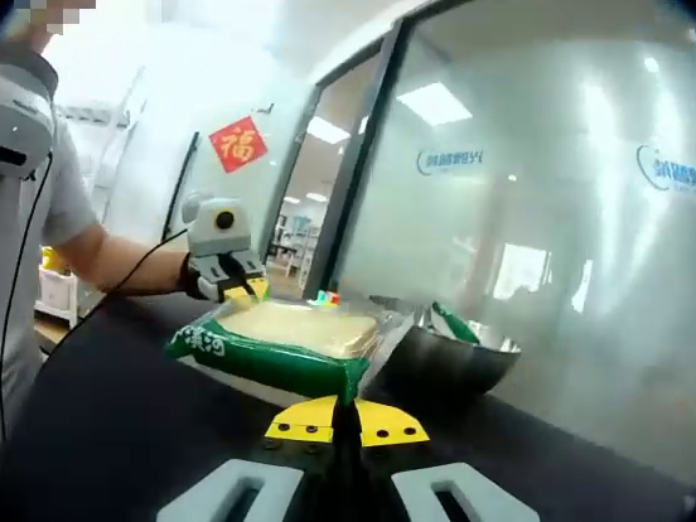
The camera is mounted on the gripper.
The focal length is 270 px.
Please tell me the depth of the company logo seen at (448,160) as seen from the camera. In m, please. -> Somewhere near 0.696 meters.
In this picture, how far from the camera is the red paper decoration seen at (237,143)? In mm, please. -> Depth: 1640 millimeters.
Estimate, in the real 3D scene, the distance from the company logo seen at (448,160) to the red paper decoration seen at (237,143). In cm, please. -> About 152.4 centimeters apart.
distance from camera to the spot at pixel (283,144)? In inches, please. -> It's about 70.0 inches away.
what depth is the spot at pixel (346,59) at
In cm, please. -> Approximately 144.7 centimeters.
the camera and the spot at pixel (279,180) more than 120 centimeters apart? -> Yep.
